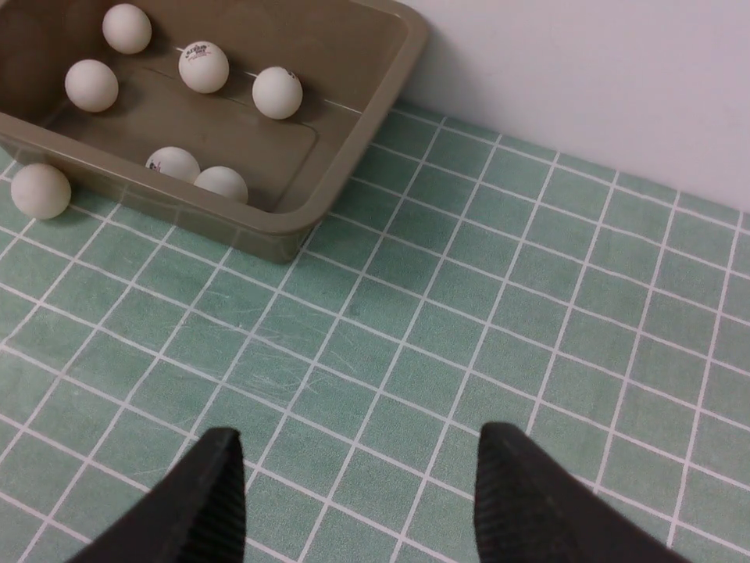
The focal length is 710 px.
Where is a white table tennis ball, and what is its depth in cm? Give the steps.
Position in the image: (203, 65)
Endpoints: (178, 67), (228, 67)
Span in pixels = 228 − 178 = 50 px
True span ≈ 4.1 cm
Depth = focal length × true span / span in pixels = 710 × 4.1 / 50 = 58.2 cm
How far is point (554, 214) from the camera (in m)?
0.552
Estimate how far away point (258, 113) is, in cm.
60.0
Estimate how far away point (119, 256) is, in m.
0.523
